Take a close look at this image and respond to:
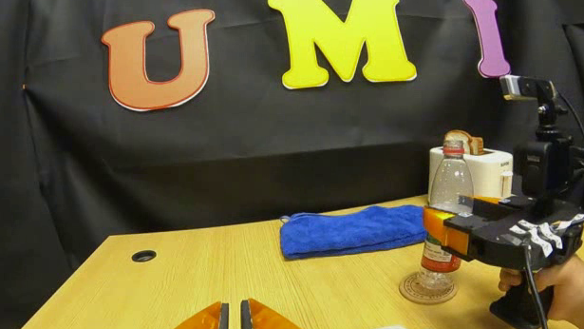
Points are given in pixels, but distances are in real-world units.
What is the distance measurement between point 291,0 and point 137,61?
418 mm

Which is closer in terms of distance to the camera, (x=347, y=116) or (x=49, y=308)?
(x=49, y=308)

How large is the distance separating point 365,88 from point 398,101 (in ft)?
0.299

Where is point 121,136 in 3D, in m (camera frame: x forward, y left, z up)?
(0.644, 0.406, 0.082)

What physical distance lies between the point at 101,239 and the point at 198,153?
39.6 centimetres

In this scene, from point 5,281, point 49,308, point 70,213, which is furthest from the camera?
point 70,213

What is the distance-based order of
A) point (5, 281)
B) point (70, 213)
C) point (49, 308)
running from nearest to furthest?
point (49, 308) → point (5, 281) → point (70, 213)

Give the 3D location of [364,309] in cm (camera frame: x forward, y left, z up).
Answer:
(36.2, -10.7, -21.8)

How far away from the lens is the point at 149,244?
0.603 m

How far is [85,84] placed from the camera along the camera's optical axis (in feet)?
2.034

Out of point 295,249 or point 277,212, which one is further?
point 277,212

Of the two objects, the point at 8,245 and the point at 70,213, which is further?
the point at 70,213

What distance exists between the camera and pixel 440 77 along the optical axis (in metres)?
0.699

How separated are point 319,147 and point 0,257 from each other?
0.845 metres

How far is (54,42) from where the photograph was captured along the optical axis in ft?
1.914

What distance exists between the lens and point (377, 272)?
45.8 centimetres

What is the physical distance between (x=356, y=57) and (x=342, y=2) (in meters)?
0.170

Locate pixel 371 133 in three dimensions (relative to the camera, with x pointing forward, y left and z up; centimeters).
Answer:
(71.2, -19.4, 8.4)

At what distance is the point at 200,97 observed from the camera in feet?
2.182

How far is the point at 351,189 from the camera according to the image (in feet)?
2.415

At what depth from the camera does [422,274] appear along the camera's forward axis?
1.229 feet

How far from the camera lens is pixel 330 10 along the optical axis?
0.661m

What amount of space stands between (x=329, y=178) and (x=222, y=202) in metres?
0.262
